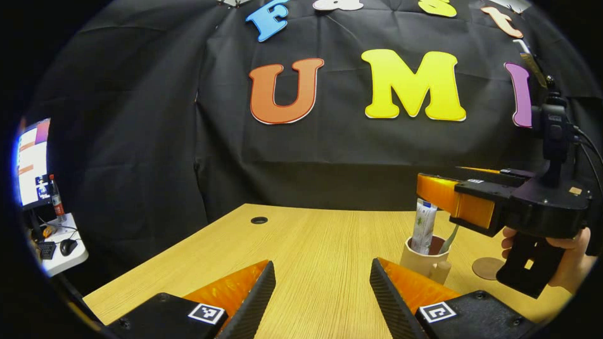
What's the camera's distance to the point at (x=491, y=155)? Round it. Around 45 cm.
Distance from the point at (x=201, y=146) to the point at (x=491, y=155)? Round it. Around 104 cm.
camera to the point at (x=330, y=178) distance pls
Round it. The point at (x=330, y=178) sits about 63 cm away.
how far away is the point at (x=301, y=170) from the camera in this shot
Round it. Close to 66 cm.
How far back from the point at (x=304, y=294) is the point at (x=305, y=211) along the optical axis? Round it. 36 cm farther.
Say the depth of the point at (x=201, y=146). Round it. Approximately 71 cm.
